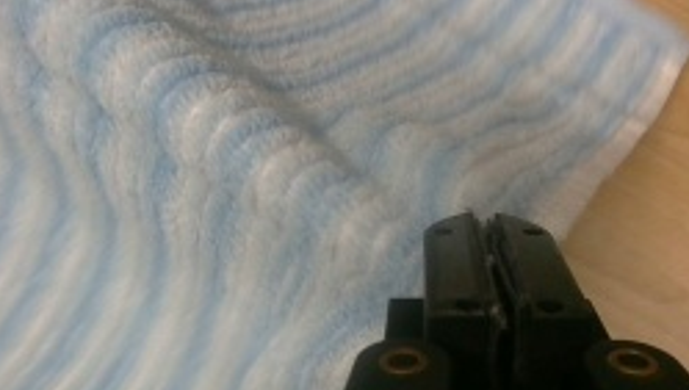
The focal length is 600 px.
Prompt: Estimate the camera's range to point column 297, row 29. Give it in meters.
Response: I'd say 0.214 meters.

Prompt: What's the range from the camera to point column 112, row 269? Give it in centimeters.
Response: Approximately 19.9 centimeters.

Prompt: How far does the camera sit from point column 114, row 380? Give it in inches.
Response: Roughly 7.5 inches.

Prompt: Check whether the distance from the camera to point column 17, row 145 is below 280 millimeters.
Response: yep

